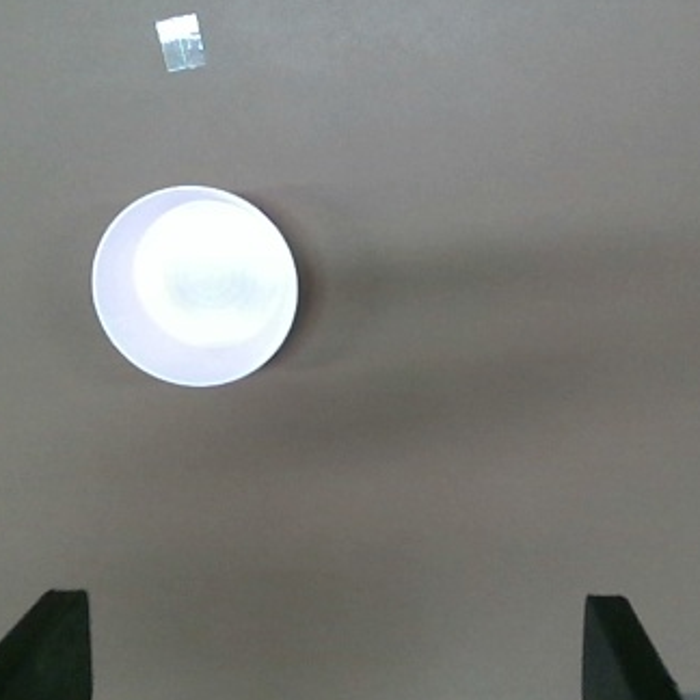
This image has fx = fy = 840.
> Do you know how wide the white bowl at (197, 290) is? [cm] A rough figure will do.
Roughly 12cm
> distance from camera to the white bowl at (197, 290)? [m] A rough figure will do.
Roughly 0.52m
